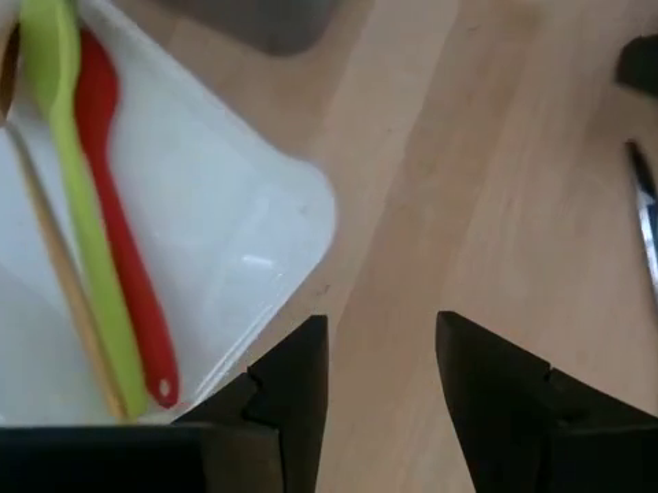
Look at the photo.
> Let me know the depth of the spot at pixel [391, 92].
roughly 25 cm
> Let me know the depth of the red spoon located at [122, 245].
roughly 21 cm
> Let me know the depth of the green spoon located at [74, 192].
roughly 19 cm
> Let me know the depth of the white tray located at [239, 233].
roughly 24 cm
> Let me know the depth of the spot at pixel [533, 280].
roughly 24 cm
